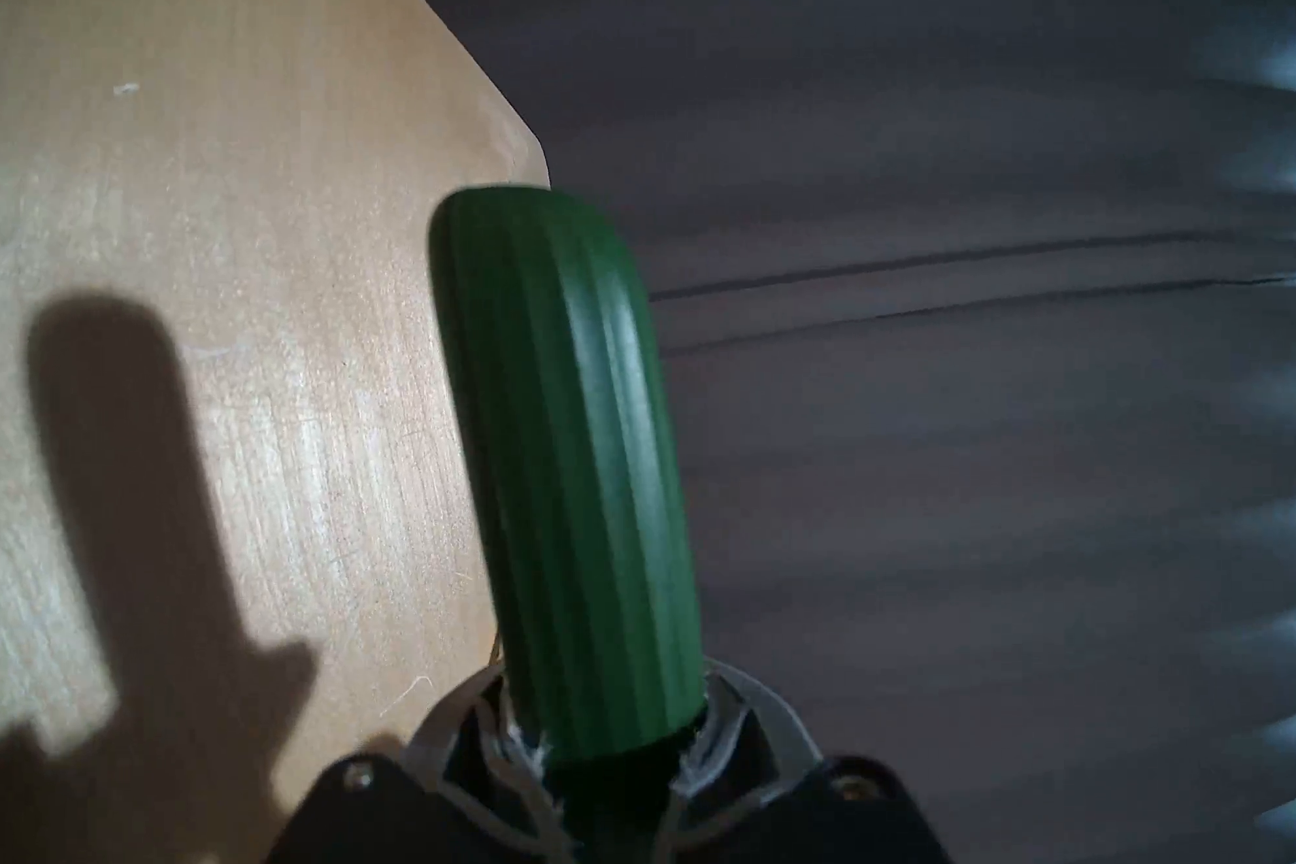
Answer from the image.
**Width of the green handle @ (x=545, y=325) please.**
around 2.8 cm

